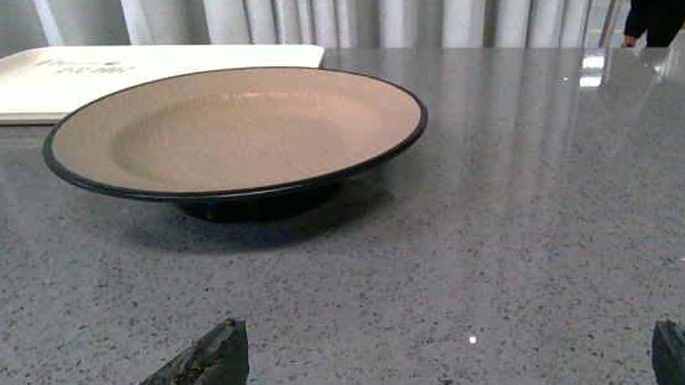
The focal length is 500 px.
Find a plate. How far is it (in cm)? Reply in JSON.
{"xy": [232, 134], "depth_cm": 36.5}
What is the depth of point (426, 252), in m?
0.267
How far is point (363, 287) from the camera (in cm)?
24.0
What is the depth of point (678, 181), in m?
0.347
